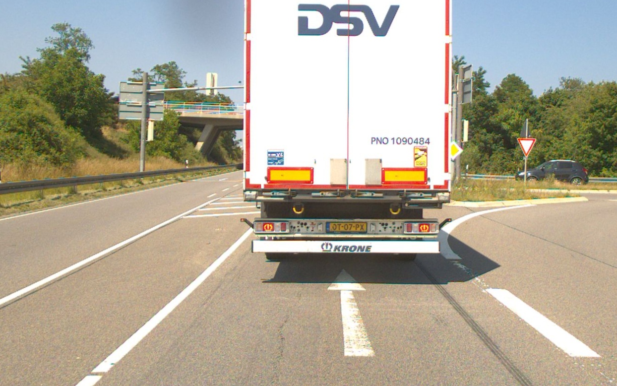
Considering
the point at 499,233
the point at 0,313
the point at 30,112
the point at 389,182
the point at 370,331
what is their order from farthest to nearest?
1. the point at 30,112
2. the point at 499,233
3. the point at 389,182
4. the point at 0,313
5. the point at 370,331

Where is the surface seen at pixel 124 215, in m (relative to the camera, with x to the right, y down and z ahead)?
(-4.98, 0.58, 22.11)

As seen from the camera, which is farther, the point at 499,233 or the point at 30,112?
the point at 30,112

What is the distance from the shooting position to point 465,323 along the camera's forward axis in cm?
767

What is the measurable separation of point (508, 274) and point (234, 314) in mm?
4498

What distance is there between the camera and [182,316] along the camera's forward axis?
8.01 meters

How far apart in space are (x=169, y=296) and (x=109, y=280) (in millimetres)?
1666

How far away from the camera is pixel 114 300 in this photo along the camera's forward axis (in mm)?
8900

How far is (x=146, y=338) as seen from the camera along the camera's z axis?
703 cm

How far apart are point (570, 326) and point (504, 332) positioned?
71 centimetres

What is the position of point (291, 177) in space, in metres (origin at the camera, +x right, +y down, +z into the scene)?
(-0.21, -0.18, 9.80)

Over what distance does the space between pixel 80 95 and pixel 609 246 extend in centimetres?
6572

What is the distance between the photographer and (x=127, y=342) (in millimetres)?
6882

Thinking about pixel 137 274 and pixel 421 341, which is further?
pixel 137 274

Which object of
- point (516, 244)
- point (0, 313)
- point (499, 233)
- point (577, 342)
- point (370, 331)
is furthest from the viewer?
point (499, 233)

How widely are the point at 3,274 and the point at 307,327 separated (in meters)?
5.30

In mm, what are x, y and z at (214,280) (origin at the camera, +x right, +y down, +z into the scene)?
(-1191, 1050, 10318)

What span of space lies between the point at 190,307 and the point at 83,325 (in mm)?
1215

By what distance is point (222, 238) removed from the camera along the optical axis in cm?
1576

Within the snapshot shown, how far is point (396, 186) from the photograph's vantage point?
9.80m

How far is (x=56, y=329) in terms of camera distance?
7403 millimetres

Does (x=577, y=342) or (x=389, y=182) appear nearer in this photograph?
(x=577, y=342)

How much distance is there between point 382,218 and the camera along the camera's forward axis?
12345 millimetres
